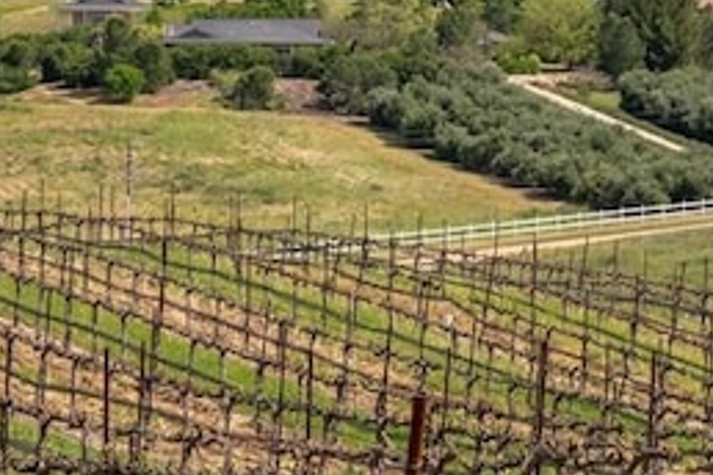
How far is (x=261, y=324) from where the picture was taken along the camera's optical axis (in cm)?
4592

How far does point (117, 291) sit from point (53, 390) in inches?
379

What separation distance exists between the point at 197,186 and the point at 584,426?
4648 centimetres

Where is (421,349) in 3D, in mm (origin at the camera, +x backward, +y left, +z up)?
(-41356, -1208, -2085)

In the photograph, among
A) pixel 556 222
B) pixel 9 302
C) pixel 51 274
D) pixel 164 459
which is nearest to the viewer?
pixel 164 459

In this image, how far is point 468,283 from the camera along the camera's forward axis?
5331cm

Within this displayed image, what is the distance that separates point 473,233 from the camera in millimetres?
71908

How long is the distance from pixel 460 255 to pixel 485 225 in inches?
363

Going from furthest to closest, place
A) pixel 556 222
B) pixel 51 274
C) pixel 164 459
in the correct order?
1. pixel 556 222
2. pixel 51 274
3. pixel 164 459

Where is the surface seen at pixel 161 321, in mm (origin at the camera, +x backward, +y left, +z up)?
(-42638, 3749, -1622)

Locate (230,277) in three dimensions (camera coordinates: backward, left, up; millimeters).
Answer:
(-50321, 2854, -910)

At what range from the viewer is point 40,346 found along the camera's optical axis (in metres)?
36.0

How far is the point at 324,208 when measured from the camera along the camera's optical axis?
77883mm

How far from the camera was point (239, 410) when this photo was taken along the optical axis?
38032 mm

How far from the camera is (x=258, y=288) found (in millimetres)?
49738

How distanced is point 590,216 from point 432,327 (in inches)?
1213

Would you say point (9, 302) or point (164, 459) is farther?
point (9, 302)

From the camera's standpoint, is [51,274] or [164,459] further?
[51,274]

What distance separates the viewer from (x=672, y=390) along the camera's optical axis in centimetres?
4392

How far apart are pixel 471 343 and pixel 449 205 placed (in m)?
32.9

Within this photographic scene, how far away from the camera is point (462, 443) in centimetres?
3613

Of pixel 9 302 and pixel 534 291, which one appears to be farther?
pixel 534 291

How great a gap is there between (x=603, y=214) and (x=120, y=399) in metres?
44.8
